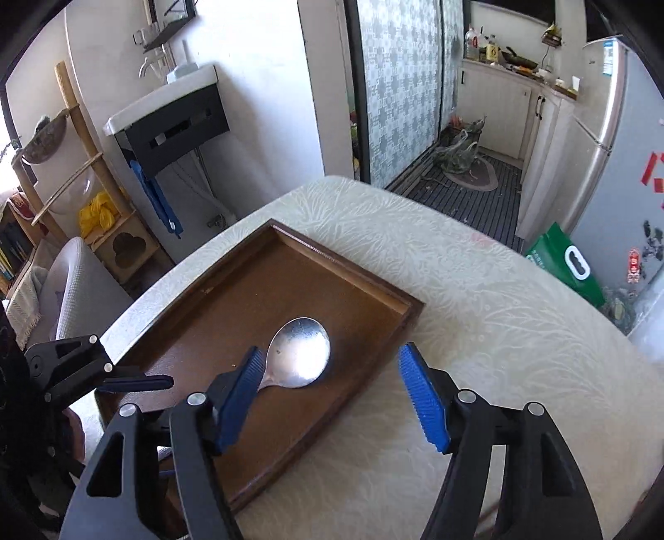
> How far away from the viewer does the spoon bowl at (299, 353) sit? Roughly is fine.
168 mm.
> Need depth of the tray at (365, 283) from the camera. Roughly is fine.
204 mm.
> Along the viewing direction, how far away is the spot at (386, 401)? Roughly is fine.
166 mm.
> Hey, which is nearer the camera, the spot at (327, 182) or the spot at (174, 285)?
The spot at (174, 285).
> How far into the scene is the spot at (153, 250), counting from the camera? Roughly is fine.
962 mm.
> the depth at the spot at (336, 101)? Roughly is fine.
516 mm.
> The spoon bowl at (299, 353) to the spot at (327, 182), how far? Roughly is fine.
258 mm.
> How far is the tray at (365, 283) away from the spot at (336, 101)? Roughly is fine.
541 mm.
